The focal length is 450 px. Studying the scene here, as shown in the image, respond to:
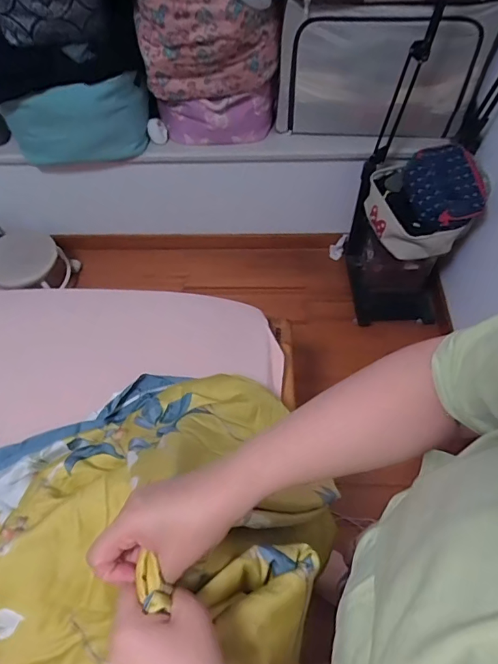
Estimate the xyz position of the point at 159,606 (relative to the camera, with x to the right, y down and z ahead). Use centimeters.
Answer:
(-7.2, 21.9, 34.9)

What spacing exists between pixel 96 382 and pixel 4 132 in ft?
2.937

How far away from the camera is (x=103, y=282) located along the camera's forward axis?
1.844 meters

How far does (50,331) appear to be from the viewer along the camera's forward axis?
1.190 metres

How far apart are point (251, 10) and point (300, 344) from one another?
97.7 cm

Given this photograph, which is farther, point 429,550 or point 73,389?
point 73,389

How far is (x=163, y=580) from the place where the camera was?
0.359 metres

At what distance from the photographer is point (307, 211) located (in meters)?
1.759

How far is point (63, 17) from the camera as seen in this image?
115.4 centimetres

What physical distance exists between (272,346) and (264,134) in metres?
0.814

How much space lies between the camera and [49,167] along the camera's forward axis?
1.516 m

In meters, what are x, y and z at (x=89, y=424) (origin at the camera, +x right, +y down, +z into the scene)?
(-0.341, 0.198, 0.931)

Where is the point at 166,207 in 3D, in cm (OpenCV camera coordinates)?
(-33.1, -49.1, 176.1)

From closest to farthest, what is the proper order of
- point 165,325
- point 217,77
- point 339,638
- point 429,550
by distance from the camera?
point 429,550
point 339,638
point 165,325
point 217,77

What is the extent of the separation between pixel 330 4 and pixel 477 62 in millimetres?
460

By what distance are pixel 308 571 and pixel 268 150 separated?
1.382m

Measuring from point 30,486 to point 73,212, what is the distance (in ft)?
4.038

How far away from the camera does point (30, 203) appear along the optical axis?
1674mm

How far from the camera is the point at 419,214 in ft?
4.306

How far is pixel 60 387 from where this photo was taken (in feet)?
4.004

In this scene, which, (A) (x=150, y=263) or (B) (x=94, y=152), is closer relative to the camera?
(B) (x=94, y=152)

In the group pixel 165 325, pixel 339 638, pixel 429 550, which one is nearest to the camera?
pixel 429 550

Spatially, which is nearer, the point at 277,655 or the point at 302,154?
the point at 277,655
